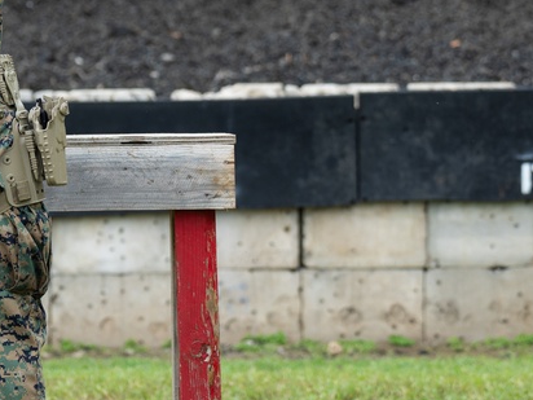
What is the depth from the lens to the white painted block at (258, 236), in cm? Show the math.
Edges: (217, 240), (299, 240)
Actual span across the view: about 34.6 cm
Span in pixels = 299 - 217 = 82 px
Focal length: about 4100 px
Depth = focal length * actual span / span in pixels = 4100 * 34.6 / 82 = 1730.0 cm
